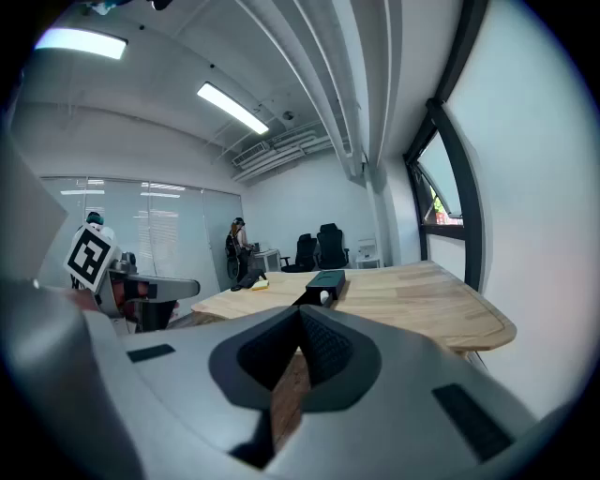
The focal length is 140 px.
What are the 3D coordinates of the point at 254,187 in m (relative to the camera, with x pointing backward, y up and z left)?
(-3.719, 1.395, 1.285)

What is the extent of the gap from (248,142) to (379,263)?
393.1 cm

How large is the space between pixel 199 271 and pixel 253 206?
6.987 feet

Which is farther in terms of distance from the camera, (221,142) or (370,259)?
(221,142)

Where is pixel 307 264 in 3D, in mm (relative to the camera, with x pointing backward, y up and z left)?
(-2777, -551, -143)

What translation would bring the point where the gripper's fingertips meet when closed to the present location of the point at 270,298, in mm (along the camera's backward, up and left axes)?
(-647, -294, 164)

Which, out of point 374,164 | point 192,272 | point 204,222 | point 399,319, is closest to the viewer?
point 399,319

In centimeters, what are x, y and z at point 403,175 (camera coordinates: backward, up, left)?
(-143.9, 75.4, -126.2)

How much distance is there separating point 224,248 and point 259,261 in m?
1.076

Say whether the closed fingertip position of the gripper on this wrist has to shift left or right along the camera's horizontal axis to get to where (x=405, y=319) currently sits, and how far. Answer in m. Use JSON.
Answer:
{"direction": "right", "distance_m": 0.345}

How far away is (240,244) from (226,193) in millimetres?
1468

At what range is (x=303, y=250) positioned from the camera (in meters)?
3.040

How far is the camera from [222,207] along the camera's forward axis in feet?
10.416

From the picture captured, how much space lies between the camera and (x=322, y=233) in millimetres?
2956

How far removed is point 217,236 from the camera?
116.50 inches

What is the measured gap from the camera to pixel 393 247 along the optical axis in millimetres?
2081

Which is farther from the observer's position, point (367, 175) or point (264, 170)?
point (264, 170)

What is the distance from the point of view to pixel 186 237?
2.333 meters

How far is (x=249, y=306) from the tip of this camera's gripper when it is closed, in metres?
0.715

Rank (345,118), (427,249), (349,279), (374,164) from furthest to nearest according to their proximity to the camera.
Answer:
(374,164), (427,249), (345,118), (349,279)

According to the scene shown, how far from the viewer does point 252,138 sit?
2.883 m

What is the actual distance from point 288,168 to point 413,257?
10.434ft

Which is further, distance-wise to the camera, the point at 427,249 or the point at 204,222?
the point at 204,222

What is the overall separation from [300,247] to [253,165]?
224.2 cm

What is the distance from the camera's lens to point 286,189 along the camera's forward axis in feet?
10.983

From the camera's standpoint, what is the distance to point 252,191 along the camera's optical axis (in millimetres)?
3745

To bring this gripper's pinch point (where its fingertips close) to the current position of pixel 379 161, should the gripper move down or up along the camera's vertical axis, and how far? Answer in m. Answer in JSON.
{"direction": "up", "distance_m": 1.201}
